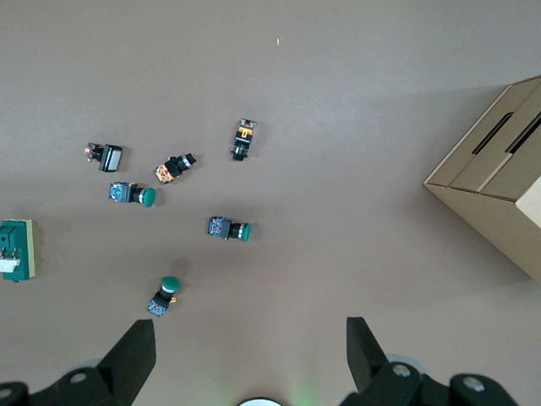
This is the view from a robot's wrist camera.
> How much distance separates the camera from pixel (x=446, y=297) (cm)? Round it.
68 cm
> distance camera pixel (x=13, y=300)
(in cm) Round it.
69 cm
> What's the distance from my viewpoint to pixel (x=306, y=156) (cm)? Round it.
63 cm
> What's the distance between pixel (x=336, y=268) and pixel (x=446, y=297) (cm)? Round it.
24 cm
> Quick sanity check: pixel (x=119, y=281) more than 40 cm out from the camera?
yes
> Let me know the depth of pixel (x=199, y=55). (in cm) Round it.
61 cm
> What is the depth value of pixel (x=49, y=254) (cm)? Round it.
67 cm
> Pixel (x=336, y=268) closer than 30 cm to the lens?
no
